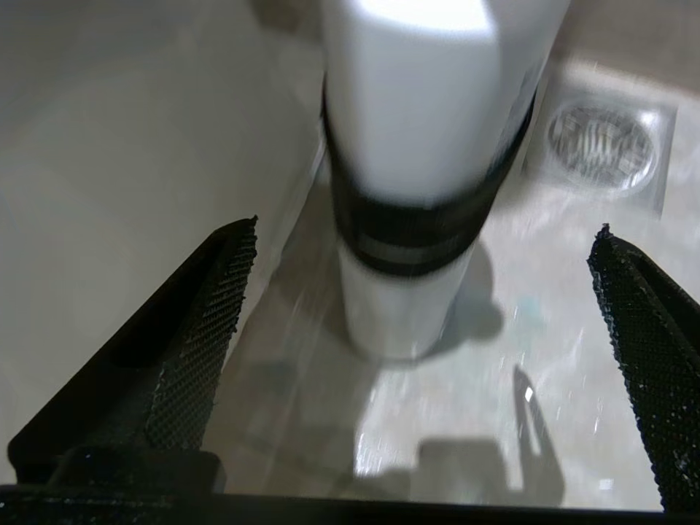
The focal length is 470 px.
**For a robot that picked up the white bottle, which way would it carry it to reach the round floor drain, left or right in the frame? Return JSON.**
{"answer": "right"}

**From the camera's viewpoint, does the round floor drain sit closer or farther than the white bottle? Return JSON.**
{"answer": "farther"}

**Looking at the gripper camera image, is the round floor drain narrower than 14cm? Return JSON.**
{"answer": true}

